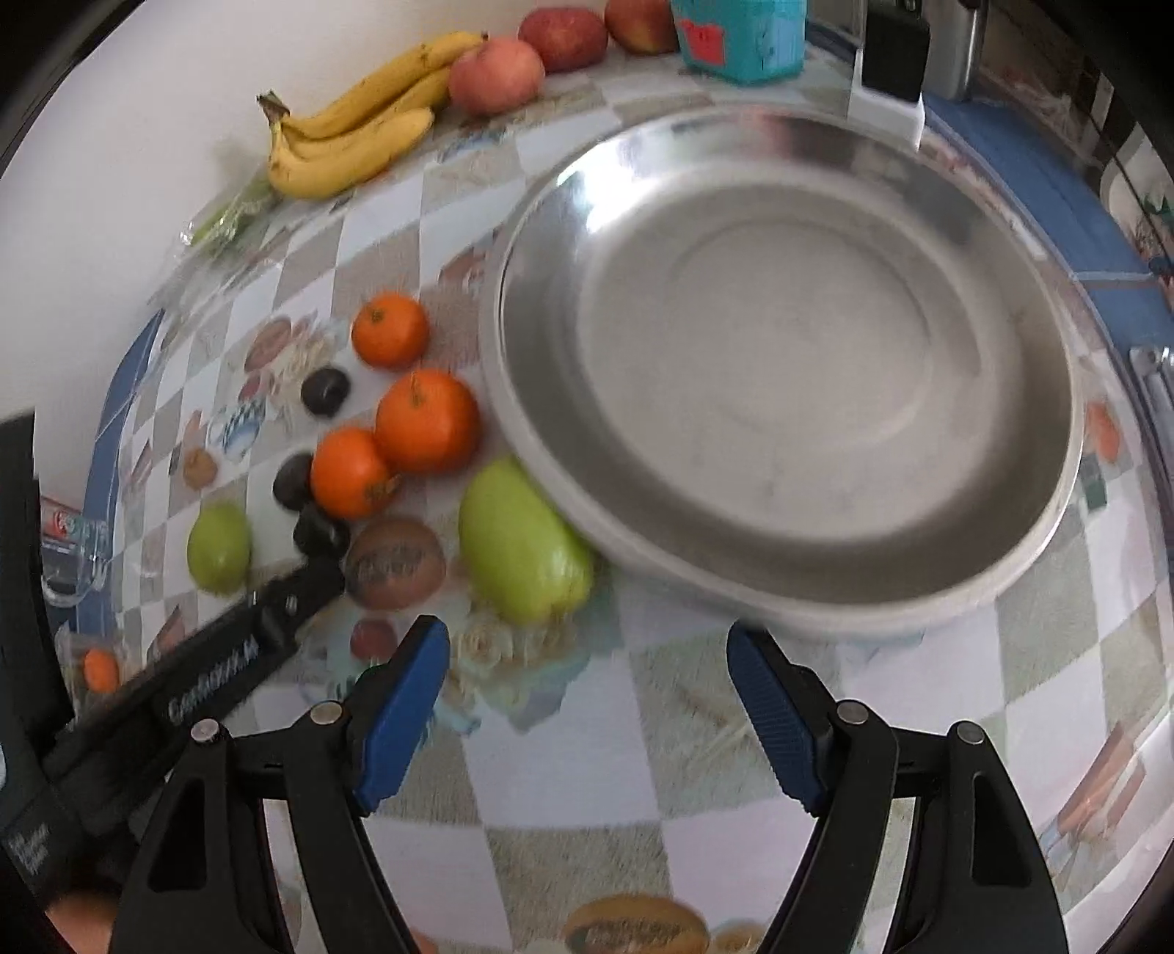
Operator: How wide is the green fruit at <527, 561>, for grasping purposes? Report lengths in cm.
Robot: 4.6
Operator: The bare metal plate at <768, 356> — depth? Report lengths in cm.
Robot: 14.8
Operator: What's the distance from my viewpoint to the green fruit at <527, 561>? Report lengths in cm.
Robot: 12.1
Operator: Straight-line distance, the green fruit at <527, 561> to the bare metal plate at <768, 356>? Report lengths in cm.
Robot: 11.1
